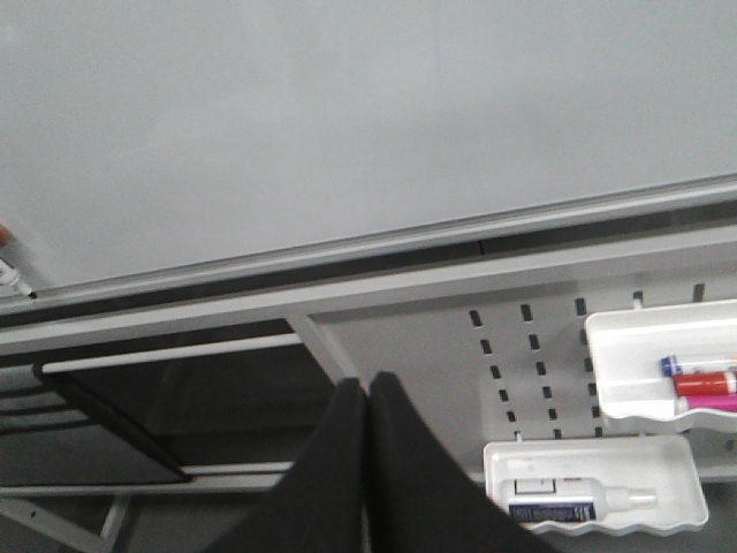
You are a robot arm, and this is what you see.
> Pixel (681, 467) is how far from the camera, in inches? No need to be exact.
Approximately 22 in.
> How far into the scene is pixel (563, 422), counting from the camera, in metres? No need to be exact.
Approximately 0.57 m.
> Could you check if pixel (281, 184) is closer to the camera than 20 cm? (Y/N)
N.
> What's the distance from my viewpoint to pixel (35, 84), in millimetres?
Approximately 322 mm.
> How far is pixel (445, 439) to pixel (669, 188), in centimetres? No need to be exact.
Approximately 39 cm.
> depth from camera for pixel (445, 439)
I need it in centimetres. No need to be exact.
Approximately 63 cm.
